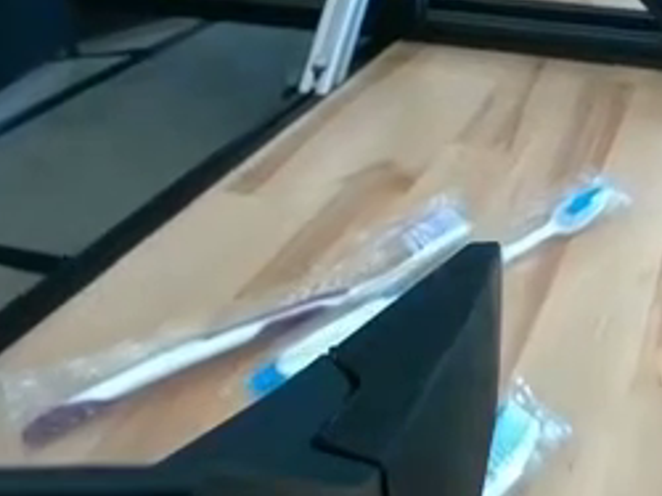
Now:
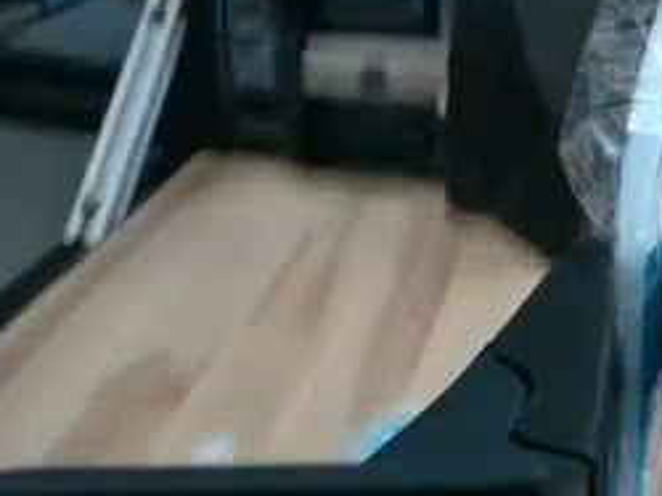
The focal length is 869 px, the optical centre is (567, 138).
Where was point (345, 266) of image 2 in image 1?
[530, 111]
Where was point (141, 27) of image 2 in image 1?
out of view
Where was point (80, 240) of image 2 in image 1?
[313, 90]
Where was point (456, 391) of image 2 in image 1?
on the gripper
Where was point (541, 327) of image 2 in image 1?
on the gripper
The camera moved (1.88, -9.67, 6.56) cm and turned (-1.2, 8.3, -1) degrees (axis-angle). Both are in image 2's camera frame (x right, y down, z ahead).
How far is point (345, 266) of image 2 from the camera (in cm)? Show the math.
Same point in image 1: (530, 111)
Lens distortion: small
With the camera's turn undone = (530, 111) rotated by (1.2, -8.3, 1) degrees = (403, 90)
Parallax in y = 90 - 266 = -176 px
Pixels from centre = 90 - 138 = -48 px
Depth = (focal length * move down - pixels from centre * move ahead) / parallax = (869 * (-9.67) - (-48) * 6.56) / (-176) = (-8403.23 - (-314.88)) / (-176) = -8088.35 / (-176) = 46.0 cm
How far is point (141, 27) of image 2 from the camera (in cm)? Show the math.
Same point in image 1: out of view, so can't triangulate
Depth by eye ≈ 49.8 cm
